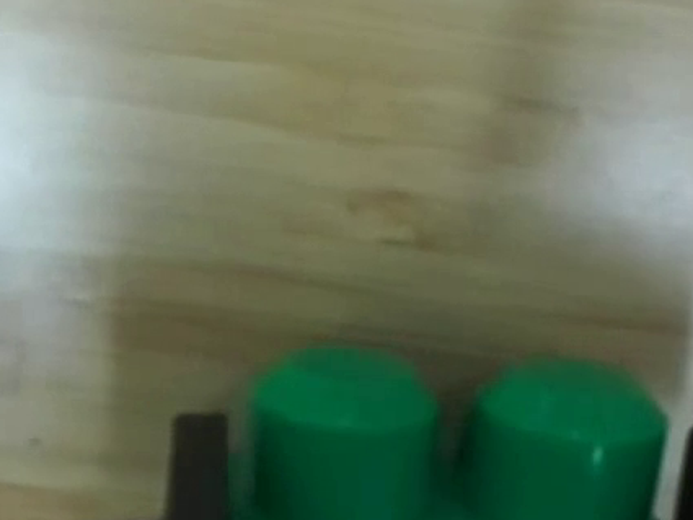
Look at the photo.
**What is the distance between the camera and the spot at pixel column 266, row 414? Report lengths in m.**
0.162

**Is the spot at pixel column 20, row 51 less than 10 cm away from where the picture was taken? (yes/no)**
no

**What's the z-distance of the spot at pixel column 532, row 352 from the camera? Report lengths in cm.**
20.1

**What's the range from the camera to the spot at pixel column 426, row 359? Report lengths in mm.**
198

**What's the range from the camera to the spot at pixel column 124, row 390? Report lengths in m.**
0.194

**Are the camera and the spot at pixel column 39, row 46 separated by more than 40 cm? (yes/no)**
no

